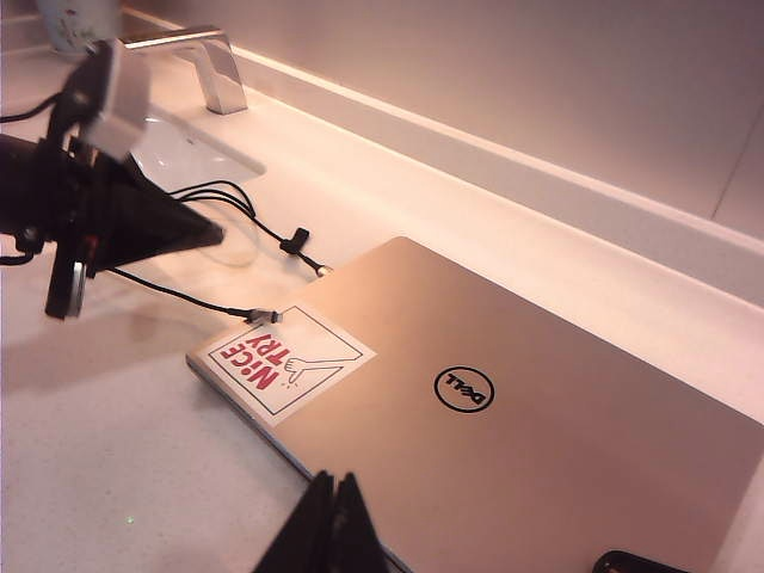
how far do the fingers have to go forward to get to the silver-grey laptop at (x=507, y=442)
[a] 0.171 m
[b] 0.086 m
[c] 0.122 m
[a] 0.171 m
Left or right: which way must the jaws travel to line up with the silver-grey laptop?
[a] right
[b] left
[a] right
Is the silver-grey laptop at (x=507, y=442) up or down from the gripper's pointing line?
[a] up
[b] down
[b] down
